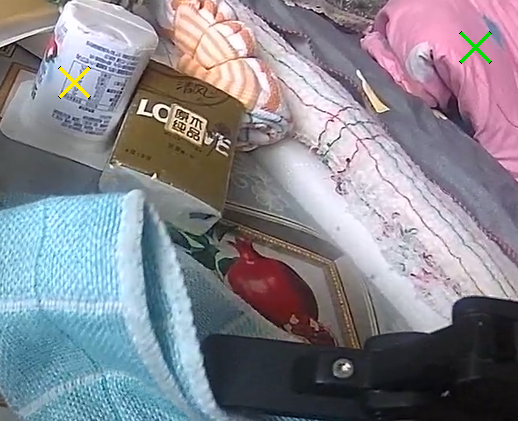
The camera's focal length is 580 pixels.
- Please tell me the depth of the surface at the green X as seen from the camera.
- 58.8 cm.
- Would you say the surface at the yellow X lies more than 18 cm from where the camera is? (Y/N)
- Y.
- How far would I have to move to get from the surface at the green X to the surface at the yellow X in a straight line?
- 48.3 cm.
